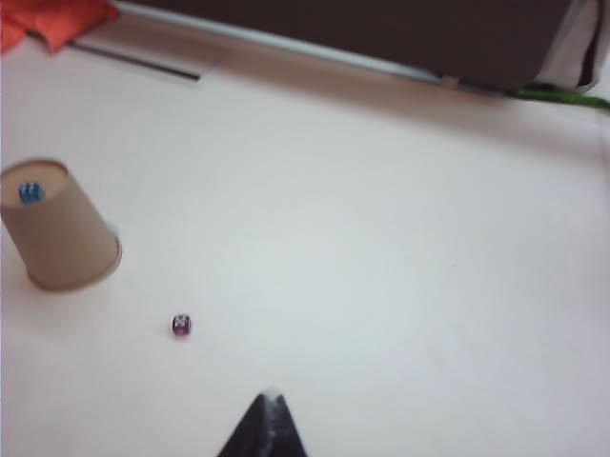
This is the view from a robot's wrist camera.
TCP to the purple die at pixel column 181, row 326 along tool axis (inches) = 7.1
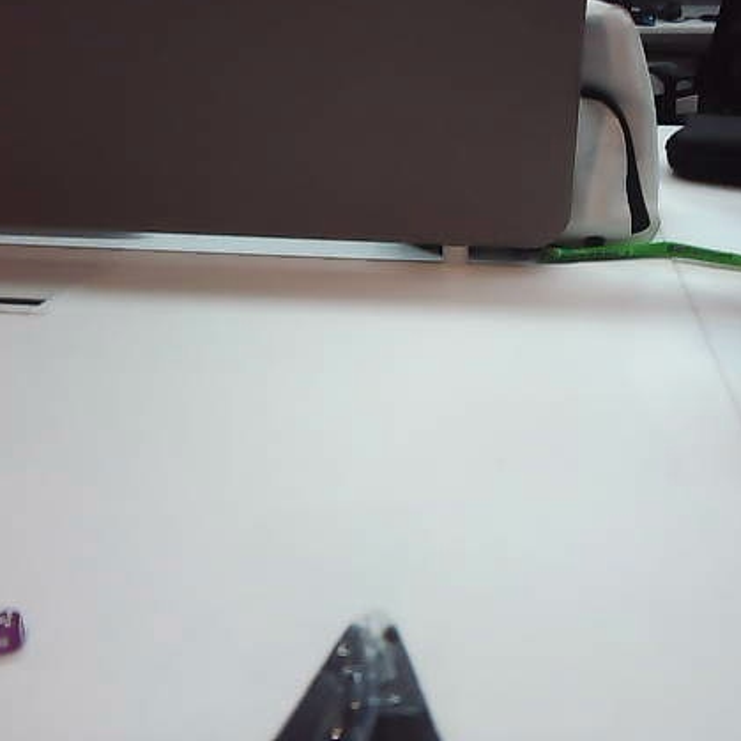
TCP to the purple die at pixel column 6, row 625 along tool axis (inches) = 5.6
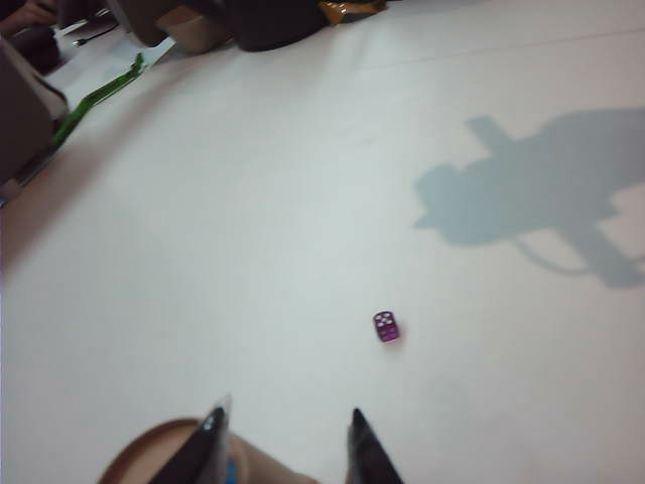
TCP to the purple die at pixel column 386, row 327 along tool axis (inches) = 5.2
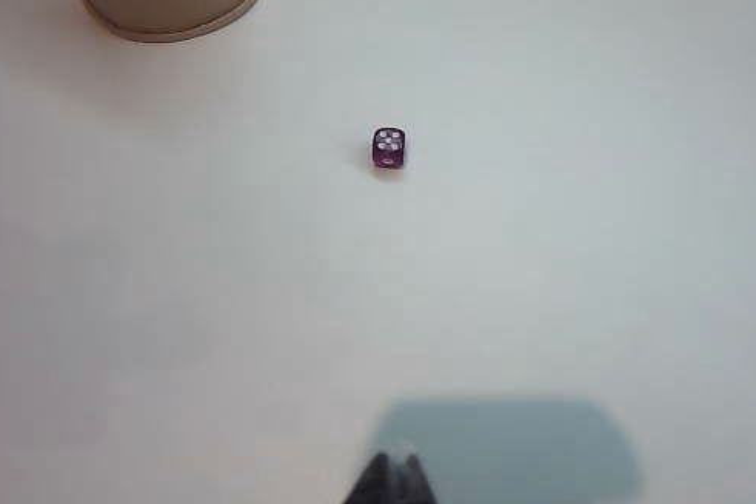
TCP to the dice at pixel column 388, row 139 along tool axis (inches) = 6.7
